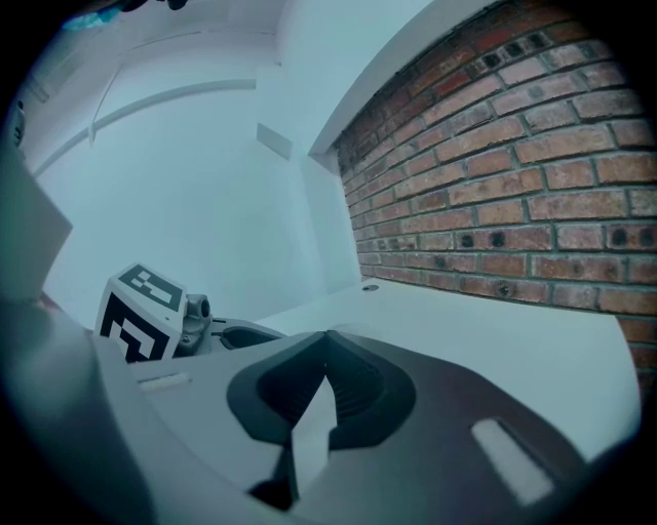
**What's the range from the camera to pixel (229, 242)?**
Roughly 674mm from the viewpoint.

**What's the range from the camera to pixel (357, 306)?**
Roughly 469mm from the viewpoint.

**What's the range from the camera to pixel (398, 266)?**
Roughly 547mm from the viewpoint.

**What's the range from the camera to pixel (266, 239)?**
Roughly 742mm from the viewpoint.

